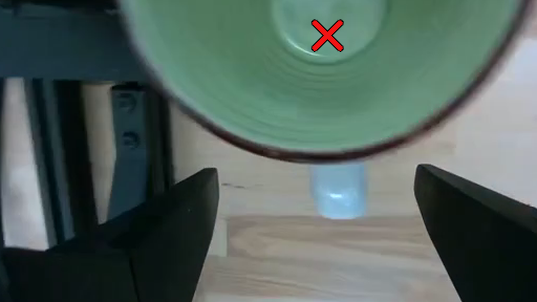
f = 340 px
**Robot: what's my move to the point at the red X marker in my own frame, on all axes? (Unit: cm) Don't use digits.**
one centimetre to the right, then four centimetres up, then seven centimetres forward

